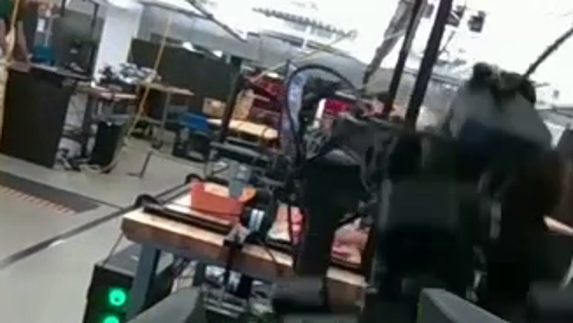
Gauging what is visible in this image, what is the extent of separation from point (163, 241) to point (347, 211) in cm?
120.2

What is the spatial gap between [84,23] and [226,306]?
3847 mm

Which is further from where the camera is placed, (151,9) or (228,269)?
(151,9)

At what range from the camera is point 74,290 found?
125.28 inches

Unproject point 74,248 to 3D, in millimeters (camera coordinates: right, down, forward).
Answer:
(-1473, 602, 3843)

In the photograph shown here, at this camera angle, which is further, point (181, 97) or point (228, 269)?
point (181, 97)

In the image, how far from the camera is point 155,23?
18.591 ft

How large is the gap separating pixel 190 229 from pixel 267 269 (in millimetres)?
302

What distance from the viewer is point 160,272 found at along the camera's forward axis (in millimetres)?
2028

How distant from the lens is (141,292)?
198.7cm

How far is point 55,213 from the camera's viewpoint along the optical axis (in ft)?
14.65

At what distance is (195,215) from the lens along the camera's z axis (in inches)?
80.62

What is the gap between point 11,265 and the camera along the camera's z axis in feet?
10.69

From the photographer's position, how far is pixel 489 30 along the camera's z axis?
520.5cm

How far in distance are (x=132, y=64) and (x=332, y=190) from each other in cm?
536.9

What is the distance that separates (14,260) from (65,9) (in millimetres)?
3040

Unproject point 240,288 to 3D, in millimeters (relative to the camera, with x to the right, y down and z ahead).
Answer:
(-235, 654, 2864)

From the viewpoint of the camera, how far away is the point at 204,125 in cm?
575.8

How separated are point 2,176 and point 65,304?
99.98 inches

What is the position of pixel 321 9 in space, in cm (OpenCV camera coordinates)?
(32.7, -143.0, 558.9)
